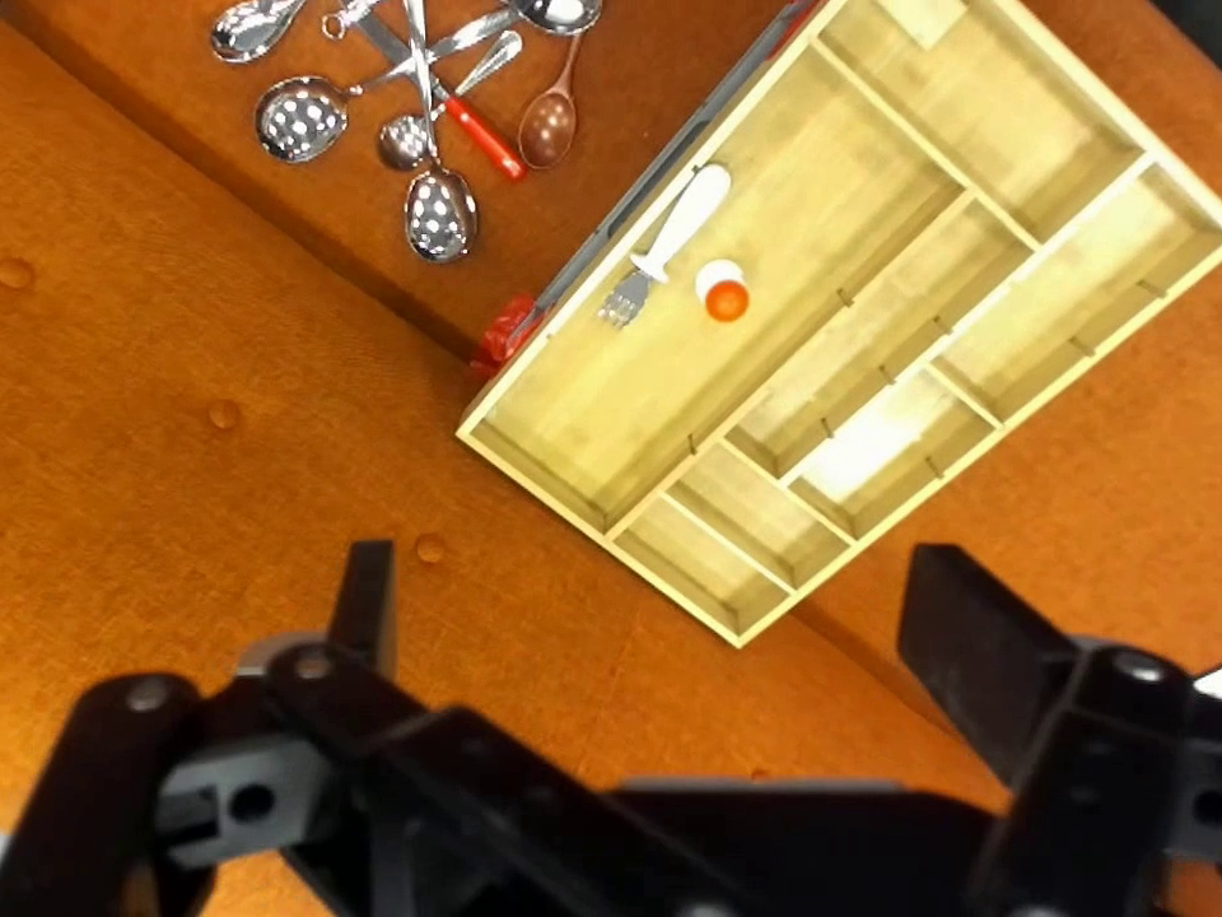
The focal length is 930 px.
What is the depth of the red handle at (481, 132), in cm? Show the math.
Actual size ≈ 8.7 cm
Edges: (449, 97), (522, 177)
Apparent size = sqrt((522 - 449)^2 + (177 - 97)^2) = 108 px
Depth = focal length * actual size / apparent size = 930 * 8.7 / 108 = 74.9 cm
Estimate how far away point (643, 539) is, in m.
0.798
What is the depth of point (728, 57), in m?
0.731
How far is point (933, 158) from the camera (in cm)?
58.9
